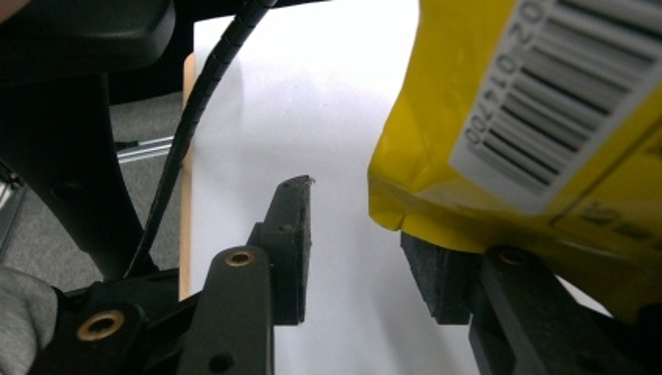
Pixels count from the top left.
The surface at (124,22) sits 0.174m from the camera.
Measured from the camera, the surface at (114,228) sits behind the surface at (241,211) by 0.137m.
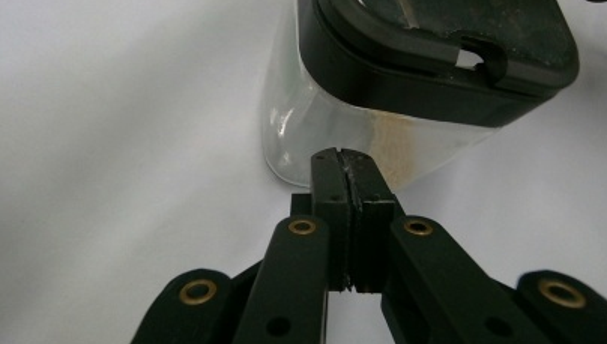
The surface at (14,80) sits 0.130m from the camera.
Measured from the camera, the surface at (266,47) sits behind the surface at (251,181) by 0.030m.
